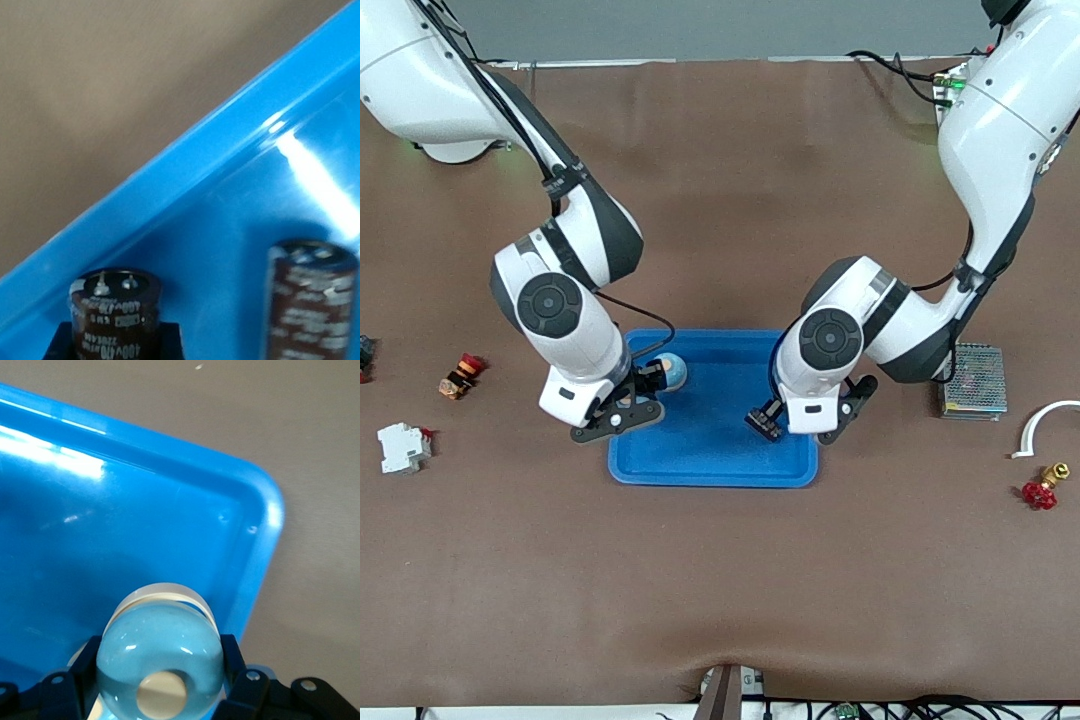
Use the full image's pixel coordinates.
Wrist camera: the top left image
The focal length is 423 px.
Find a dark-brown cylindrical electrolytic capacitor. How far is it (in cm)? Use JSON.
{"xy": [114, 345], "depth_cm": 12.9}
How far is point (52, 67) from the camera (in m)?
0.151
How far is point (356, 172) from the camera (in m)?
0.148
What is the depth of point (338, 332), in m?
0.135
